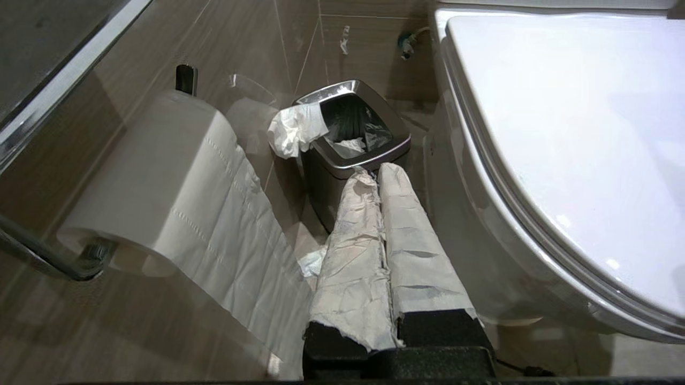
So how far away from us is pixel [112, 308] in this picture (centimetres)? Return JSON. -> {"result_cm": 27}
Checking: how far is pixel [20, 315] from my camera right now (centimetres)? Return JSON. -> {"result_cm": 20}
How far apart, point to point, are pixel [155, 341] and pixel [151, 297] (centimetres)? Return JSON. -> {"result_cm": 5}
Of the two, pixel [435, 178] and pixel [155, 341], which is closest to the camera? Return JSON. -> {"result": "pixel [155, 341]"}
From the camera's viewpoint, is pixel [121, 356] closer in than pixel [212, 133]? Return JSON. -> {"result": false}
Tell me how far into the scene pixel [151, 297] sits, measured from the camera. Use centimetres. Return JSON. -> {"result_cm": 32}
